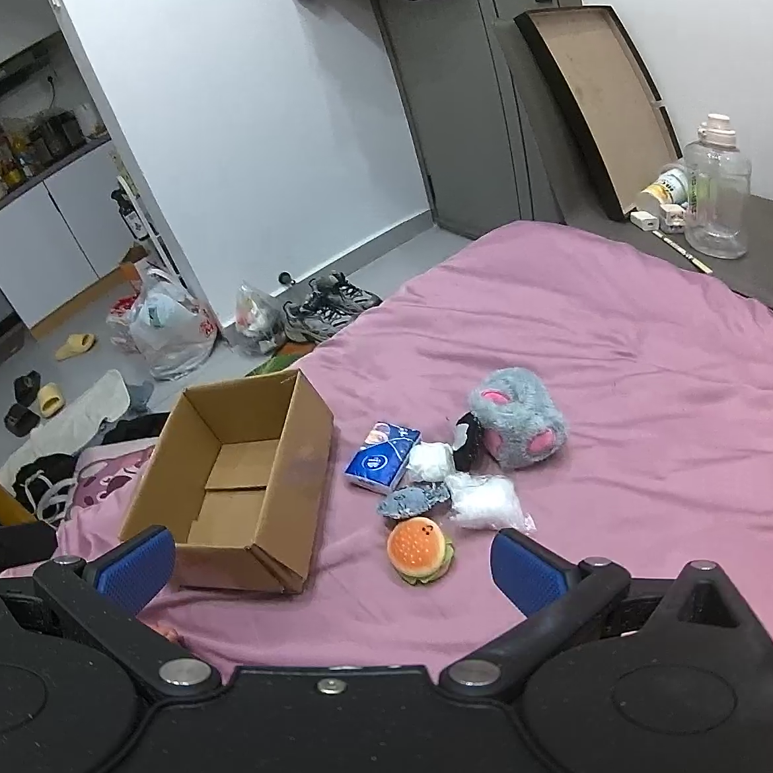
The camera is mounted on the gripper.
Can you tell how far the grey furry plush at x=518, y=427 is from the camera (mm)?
Roughly 401 millimeters from the viewpoint.
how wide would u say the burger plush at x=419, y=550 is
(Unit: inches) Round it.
It measures about 2 inches.
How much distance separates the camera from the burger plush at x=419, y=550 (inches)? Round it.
About 15 inches.
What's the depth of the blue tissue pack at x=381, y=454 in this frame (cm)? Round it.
It's 48 centimeters away.
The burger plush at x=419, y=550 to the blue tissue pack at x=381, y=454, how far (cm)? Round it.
Looks like 12 centimeters.
